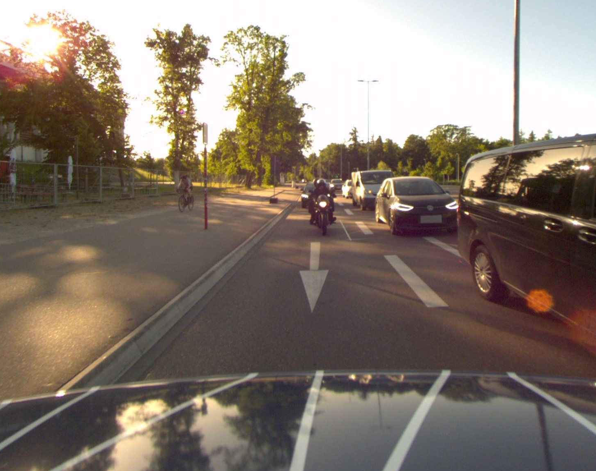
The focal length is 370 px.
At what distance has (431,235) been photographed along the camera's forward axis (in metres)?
10.1

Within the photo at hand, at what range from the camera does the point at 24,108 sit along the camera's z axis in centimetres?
3374

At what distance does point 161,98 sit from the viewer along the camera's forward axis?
126ft

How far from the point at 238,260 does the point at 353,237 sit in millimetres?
3997

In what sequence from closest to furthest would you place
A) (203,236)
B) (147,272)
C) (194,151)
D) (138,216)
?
(147,272) → (203,236) → (138,216) → (194,151)

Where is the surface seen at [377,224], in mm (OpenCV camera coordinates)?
(2764, -416, 12758)

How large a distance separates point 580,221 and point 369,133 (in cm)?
3878

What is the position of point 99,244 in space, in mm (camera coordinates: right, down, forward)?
(-4668, 154, 9284)

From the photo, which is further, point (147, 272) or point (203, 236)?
point (203, 236)

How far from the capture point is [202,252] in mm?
8416

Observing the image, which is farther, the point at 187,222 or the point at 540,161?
the point at 187,222

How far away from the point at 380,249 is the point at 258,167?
52062mm

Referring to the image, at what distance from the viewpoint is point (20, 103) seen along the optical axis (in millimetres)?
32850

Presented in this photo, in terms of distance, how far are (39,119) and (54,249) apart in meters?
32.7

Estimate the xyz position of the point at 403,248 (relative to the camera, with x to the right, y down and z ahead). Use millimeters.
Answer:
(2495, 274, 8737)

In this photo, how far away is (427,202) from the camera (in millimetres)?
9382

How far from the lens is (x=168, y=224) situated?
43.3 feet

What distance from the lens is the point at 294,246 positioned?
31.6 ft

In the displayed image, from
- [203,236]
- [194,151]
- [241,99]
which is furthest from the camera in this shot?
[241,99]

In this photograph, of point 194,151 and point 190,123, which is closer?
point 190,123

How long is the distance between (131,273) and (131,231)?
533 centimetres

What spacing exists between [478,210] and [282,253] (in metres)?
5.13

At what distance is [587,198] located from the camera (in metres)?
2.73
